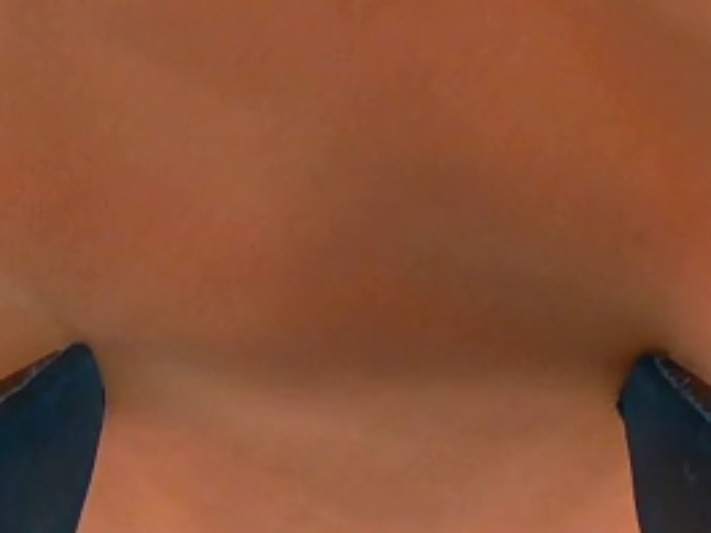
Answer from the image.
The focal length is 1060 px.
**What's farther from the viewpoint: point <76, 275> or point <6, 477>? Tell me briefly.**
For point <76, 275> versus point <6, 477>, the deeper object is point <76, 275>.

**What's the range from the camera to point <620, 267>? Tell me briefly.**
The camera is separated from point <620, 267> by 0.134 metres.

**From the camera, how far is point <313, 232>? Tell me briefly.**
The distance from the camera to point <313, 232> is 0.133 metres.

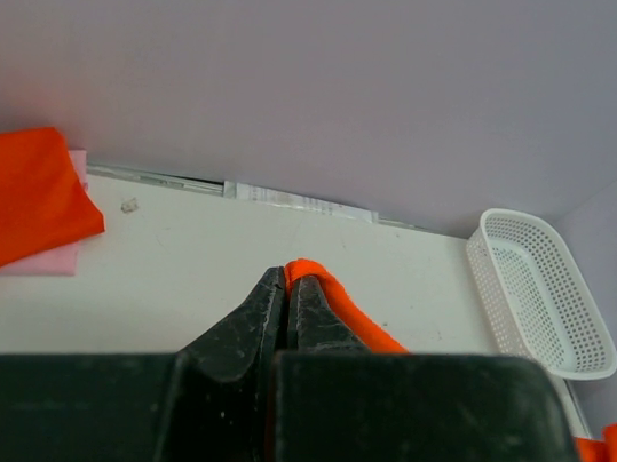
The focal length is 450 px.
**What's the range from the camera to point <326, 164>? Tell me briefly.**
The camera is separated from point <326, 164> by 0.813 metres.

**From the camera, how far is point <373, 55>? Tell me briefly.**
The distance from the camera to point <373, 55> is 0.631 metres.

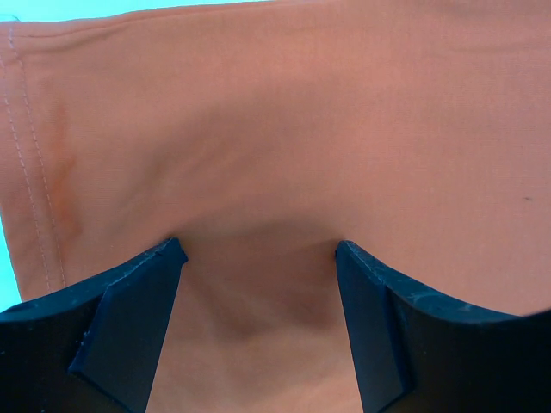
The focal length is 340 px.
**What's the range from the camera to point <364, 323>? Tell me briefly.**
The camera is separated from point <364, 323> by 0.105 metres.

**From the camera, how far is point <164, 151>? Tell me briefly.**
The distance from the camera to point <164, 151> is 0.140 metres.

